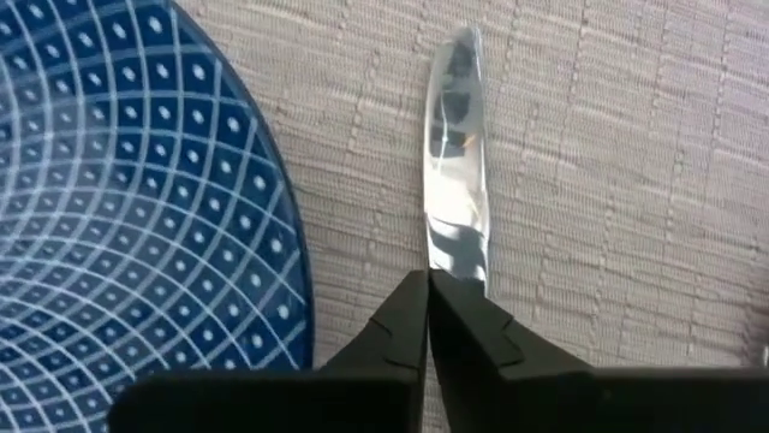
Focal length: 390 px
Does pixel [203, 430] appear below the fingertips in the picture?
Yes.

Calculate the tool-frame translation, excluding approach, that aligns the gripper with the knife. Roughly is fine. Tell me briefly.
Move the gripper 12 mm right and 31 mm up.

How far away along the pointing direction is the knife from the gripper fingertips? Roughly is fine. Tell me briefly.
It's 26 mm.

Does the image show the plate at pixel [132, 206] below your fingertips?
No.

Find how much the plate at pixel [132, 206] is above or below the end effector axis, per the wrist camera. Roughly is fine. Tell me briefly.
Shift 22 mm up to line up.

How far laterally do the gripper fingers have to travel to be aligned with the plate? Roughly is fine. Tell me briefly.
That's 78 mm left.

